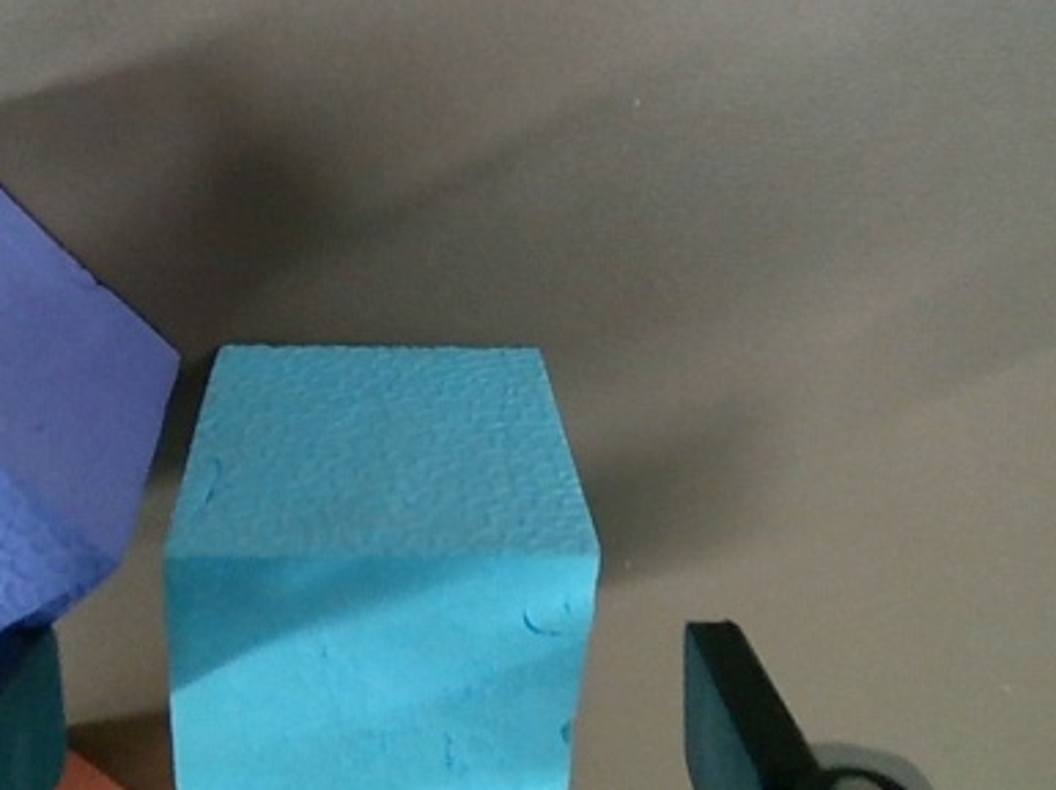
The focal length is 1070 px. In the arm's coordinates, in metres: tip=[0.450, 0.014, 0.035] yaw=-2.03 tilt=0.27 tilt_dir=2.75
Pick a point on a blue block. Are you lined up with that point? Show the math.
Blue block: pixel (379, 552)
Going straight down, the gripper lands at: (375, 640)
Offset right in the picture ≈ 0.002 m
Offset up in the picture ≈ 0.028 m
Picture right, in the arm's axes = (cos(yaw), sin(yaw)) = (cos(-2.03), sin(-2.03)) = (-0.443, -0.896)
Picture up, in the arm's axes = (-sin(yaw), cos(yaw)) = (0.896, -0.443)
Move = offset right × picture right + offset up × picture up = 0.002 × (-0.443, -0.896) + 0.028 × (0.896, -0.443) = (0.024, -0.014) m
Goal = tip + move = (0.450, 0.014) + (0.024, -0.014) = (0.474, 0.000) m
Distance to move = √(0.024² + (-0.014)²) = 0.028 m
Lined up (within 0.02 m)? 0.028 ≥ 0.02, so no
